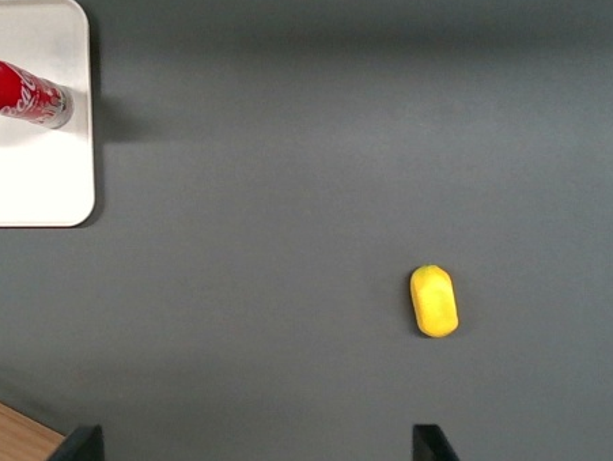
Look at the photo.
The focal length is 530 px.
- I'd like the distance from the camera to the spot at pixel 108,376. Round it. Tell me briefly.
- I'd estimate 64 cm.
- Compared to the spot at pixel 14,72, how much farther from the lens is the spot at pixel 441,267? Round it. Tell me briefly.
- Approximately 12 cm.
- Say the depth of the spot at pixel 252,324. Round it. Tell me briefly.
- Approximately 63 cm.
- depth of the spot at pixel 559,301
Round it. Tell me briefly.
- Its depth is about 62 cm.
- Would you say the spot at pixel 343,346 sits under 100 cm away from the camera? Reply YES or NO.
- YES
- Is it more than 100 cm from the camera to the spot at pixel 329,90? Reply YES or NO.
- NO
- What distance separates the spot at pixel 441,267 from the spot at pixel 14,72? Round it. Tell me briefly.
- Looks like 50 cm.
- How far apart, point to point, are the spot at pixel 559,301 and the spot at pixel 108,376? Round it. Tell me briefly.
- Looks like 55 cm.
